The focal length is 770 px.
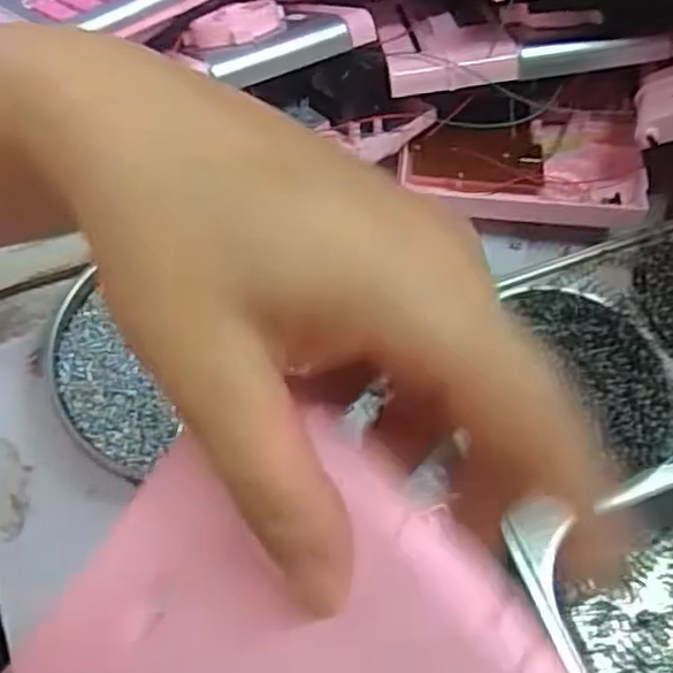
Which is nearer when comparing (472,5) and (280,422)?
(280,422)

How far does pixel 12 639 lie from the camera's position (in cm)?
34.1

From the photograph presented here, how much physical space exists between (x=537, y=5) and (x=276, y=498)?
30.6 centimetres

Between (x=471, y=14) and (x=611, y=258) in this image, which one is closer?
(x=611, y=258)

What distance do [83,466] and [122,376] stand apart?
0.149 feet

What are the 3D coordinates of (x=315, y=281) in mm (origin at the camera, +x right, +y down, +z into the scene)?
(-4, -11, 149)

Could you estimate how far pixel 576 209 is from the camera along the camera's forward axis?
1.350 ft

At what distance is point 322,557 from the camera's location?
0.533 feet

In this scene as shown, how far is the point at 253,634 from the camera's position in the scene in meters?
0.181

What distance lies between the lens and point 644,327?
1.210 feet

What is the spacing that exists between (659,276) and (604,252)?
0.029 metres

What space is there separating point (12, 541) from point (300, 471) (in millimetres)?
249

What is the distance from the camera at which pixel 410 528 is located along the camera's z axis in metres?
0.171

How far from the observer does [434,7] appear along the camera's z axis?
1.421 feet

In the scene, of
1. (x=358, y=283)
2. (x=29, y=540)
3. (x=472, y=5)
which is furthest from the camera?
(x=472, y=5)

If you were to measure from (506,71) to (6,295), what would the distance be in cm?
29.1

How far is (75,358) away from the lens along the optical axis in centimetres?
37.6

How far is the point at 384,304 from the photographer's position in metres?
0.149

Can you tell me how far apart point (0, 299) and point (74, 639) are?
237 mm

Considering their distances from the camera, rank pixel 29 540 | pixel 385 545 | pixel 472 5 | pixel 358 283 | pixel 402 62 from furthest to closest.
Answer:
pixel 472 5
pixel 402 62
pixel 29 540
pixel 385 545
pixel 358 283

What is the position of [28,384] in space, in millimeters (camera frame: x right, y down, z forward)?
(-157, 24, 387)

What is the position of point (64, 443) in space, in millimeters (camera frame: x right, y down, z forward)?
(-131, 51, 372)

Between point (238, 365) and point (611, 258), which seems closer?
point (238, 365)
